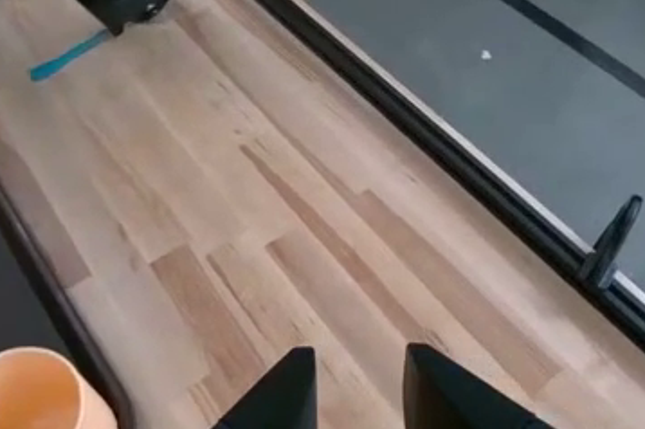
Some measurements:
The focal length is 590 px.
forward distance from the gripper tips along the gripper's axis to the orange cup: 23.9 cm
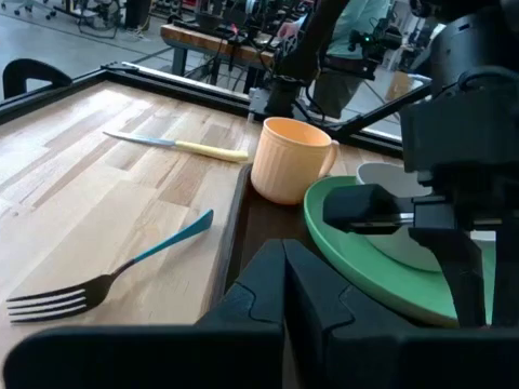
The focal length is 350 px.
forward distance from the gripper tips along the gripper's axis to the knife: 42.1 cm
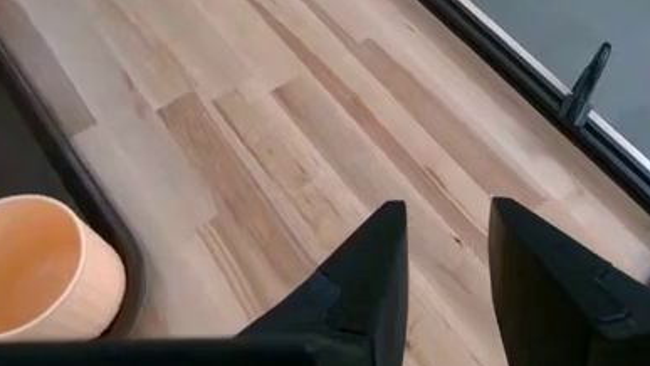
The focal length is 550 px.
forward distance from the gripper tips along the gripper's axis to the orange cup: 21.3 cm
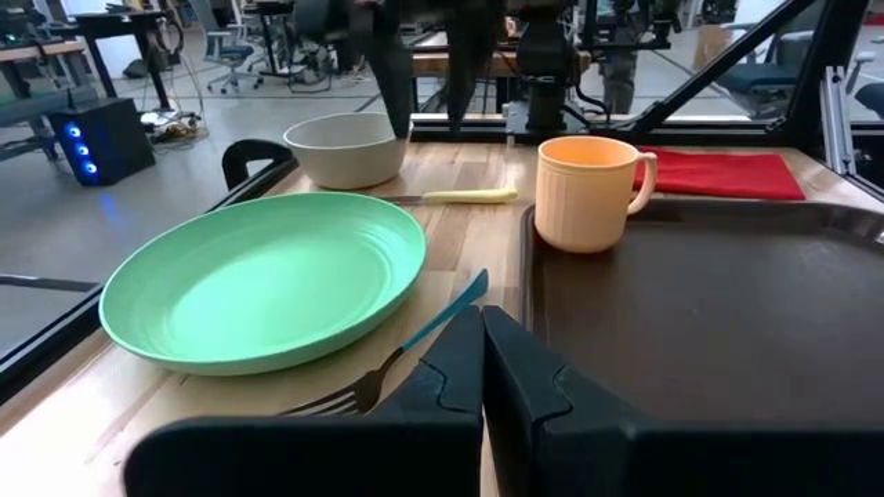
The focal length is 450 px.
forward distance from the gripper tips along the gripper's axis to the knife: 42.0 cm
